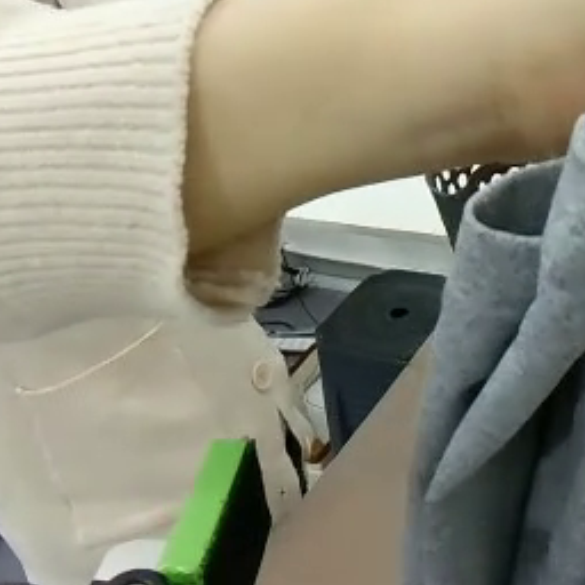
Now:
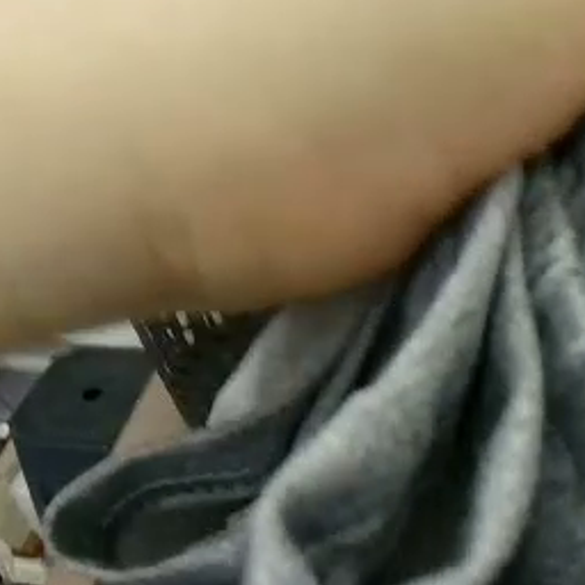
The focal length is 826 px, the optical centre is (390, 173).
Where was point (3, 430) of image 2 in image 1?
[306, 343]
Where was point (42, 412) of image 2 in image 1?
[348, 323]
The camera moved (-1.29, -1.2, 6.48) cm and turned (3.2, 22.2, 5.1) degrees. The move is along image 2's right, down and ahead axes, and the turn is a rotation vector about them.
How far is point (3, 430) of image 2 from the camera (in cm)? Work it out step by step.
In image 1: (306, 343)
Lens distortion: too large to triangulate
Estimated depth ~ 174.0 cm
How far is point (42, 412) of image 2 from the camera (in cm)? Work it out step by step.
In image 1: (348, 323)
Lens distortion: too large to triangulate
Estimated depth ~ 118.4 cm
